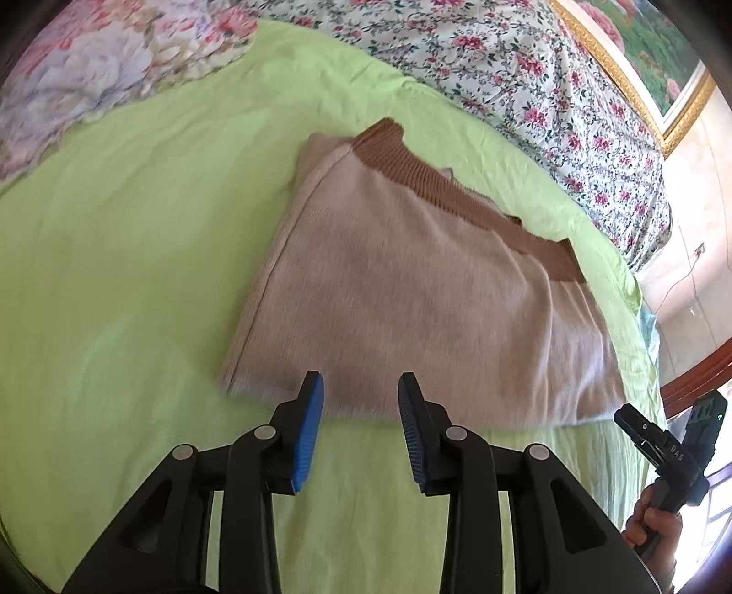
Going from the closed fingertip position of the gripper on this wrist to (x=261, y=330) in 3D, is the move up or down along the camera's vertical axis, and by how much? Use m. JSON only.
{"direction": "up", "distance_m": 0.022}

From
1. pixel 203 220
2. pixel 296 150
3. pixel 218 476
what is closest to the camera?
pixel 218 476

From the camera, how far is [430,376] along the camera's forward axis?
0.165 m

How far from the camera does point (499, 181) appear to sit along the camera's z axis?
15.90 inches

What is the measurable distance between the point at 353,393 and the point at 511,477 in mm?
94

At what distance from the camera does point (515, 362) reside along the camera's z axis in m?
0.191

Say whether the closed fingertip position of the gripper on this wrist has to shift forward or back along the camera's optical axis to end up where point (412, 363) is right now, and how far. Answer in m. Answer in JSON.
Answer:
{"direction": "forward", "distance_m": 0.034}

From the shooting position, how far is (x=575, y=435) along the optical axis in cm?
22.2

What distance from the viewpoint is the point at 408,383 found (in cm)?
10.7

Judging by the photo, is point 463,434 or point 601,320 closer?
point 463,434

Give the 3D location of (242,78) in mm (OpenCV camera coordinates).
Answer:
(-161, -306, 265)

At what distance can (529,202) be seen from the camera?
1.420ft

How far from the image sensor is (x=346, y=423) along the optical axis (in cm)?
14.1

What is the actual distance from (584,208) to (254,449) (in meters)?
0.738

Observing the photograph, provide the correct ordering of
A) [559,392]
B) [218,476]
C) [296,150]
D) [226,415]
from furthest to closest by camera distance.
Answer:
[296,150]
[559,392]
[226,415]
[218,476]

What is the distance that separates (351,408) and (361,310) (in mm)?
59

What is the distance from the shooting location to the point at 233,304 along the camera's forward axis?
0.150 meters

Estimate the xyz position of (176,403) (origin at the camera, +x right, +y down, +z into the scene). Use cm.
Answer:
(-9.1, 4.8, 11.1)

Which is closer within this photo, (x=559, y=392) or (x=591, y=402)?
(x=559, y=392)

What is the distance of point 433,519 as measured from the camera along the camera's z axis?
130 millimetres

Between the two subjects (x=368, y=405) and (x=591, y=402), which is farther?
(x=591, y=402)

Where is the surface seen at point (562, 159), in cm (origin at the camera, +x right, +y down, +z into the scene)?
(38.9, -28.2, 39.1)

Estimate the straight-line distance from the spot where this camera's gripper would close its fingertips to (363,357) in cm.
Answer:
2.7

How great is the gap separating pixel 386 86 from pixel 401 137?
17.3cm

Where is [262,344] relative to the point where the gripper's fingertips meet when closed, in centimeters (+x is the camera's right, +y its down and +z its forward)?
(-4.9, -1.5, 0.5)

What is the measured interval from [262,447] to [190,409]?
73mm
